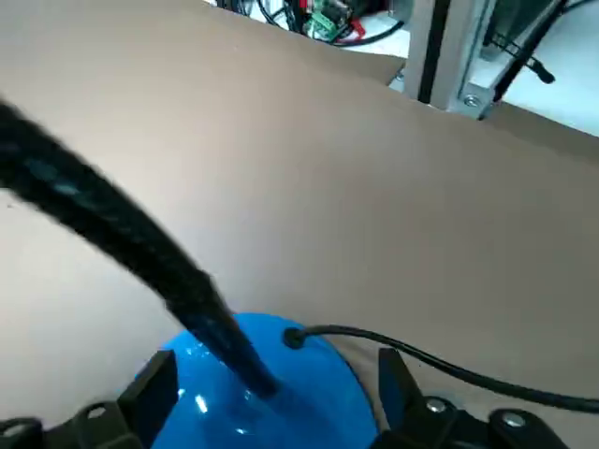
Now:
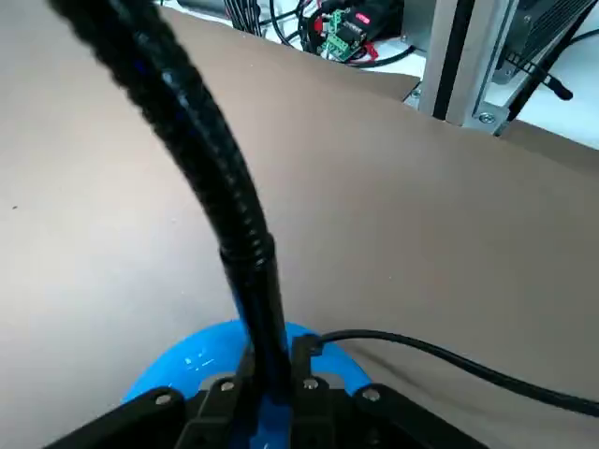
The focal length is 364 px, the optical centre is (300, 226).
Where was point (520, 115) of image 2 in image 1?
[506, 95]
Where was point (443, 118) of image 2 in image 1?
[427, 102]
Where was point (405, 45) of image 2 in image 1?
[393, 20]
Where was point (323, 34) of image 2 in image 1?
[308, 10]
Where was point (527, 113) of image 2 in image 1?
[512, 94]
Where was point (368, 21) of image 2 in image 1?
out of view
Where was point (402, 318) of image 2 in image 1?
[381, 309]
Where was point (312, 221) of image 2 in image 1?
[296, 214]
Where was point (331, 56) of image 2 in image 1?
[317, 35]
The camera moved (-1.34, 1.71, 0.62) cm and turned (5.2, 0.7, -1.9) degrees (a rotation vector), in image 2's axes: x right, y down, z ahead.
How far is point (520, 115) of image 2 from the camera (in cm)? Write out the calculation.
Match in image 1: (506, 95)
Lens distortion: small
Corrected for the turn = (506, 95) rotated by (-5.2, -0.7, 1.9) degrees = (498, 138)
Disparity in y = 138 - 115 = 23 px
Pixels from centre = 138 - 226 = -88 px
Depth = (focal length * move down - pixels from centre * move ahead) / disparity = (364 * 1.71 - (-88) * 0.62) / 23 = (622.44 - (-54.56)) / 23 = 677 / 23 = 29.4 cm
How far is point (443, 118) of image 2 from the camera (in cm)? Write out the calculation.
Match in image 1: (427, 102)
Lens distortion: small
Corrected for the turn = (427, 102) rotated by (-5.2, -0.7, 1.9) degrees = (422, 142)
Disparity in y = 142 - 118 = 24 px
Pixels from centre = 142 - 226 = -84 px
Depth = (focal length * move down - pixels from centre * move ahead) / disparity = (364 * 1.71 - (-84) * 0.62) / 24 = (622.44 - (-52.08)) / 24 = 674.52 / 24 = 28.1 cm
